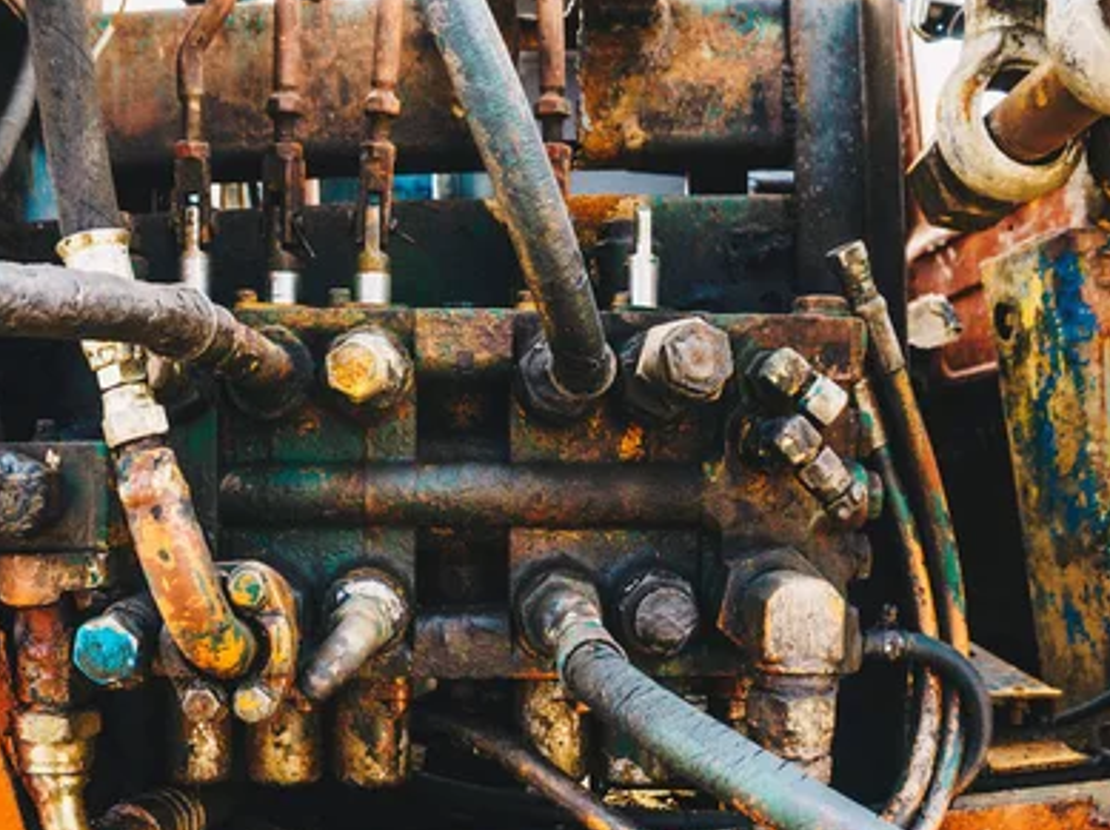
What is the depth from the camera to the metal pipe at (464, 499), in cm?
56.8
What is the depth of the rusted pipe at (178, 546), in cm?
47.3
